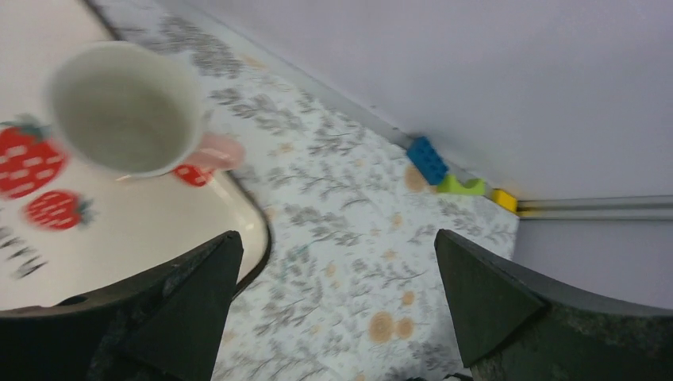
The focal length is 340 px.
> Find the depth of pixel column 62, row 166. A rough figure will do. Use a full sentence.
Pixel column 62, row 166 appears at a camera distance of 27 cm.
> What's the z-distance of pixel column 0, row 132 from the camera? A rough figure will do. Use a full sentence.
The range from the camera to pixel column 0, row 132 is 26 cm.
> camera to pixel column 570, row 35 distance pls
A rough figure will do. Use a full sentence.
Pixel column 570, row 35 appears at a camera distance of 25 cm.
> Is pixel column 387, row 49 more distant from the camera than 70 cm? True or false?
false
> whats closer to the camera pixel column 251, row 148 or pixel column 565, row 38
Use a full sentence.
Of the two, pixel column 251, row 148 and pixel column 565, row 38, the one nearest the camera is pixel column 565, row 38.
> What's the range from the camera to pixel column 126, row 189? A rough figure will do. Use a full sentence.
The z-distance from the camera to pixel column 126, row 189 is 29 cm.
